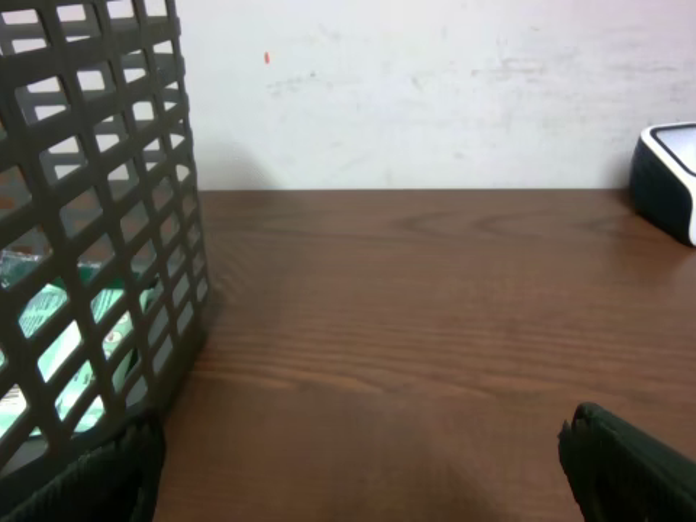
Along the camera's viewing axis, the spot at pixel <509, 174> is 58cm out.
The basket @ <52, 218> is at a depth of 19cm.
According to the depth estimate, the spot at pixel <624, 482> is 7cm from the camera.
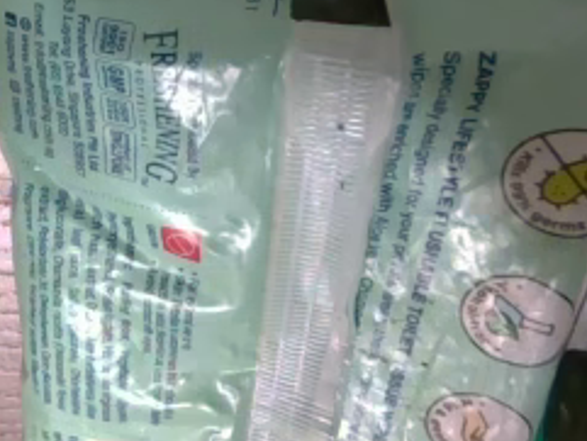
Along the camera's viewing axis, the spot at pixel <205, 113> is 9cm out.
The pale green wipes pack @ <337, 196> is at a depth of 10cm.
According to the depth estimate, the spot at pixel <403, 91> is 9cm from the camera.
